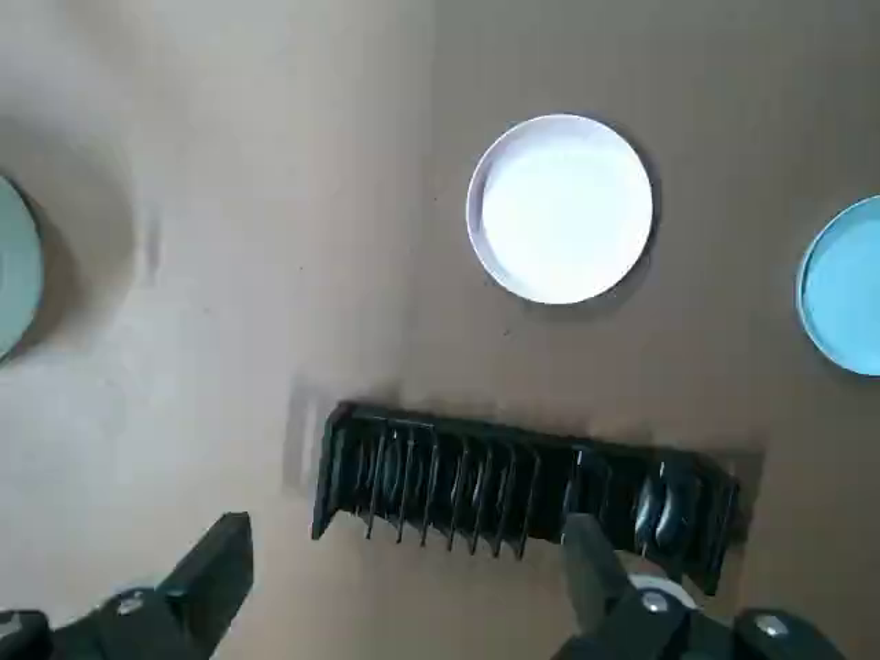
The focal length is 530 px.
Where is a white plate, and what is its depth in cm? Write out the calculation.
Position in the image: (560, 205)
Edges: (559, 114), (559, 303)
Apparent span = 303 - 114 = 189 px
Actual span ≈ 19.0 cm
Distance from the camera = focal length × actual span / apparent span = 530 × 19.0 / 189 = 53.3 cm
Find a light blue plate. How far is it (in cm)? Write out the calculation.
Position in the image: (839, 275)
Edges: (838, 215), (838, 363)
Apparent span = 363 - 215 = 148 px
Actual span ≈ 15.5 cm
Distance from the camera = focal length × actual span / apparent span = 530 × 15.5 / 148 = 55.5 cm
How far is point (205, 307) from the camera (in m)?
0.56
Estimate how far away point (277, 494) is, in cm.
58.6
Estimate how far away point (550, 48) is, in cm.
53.2
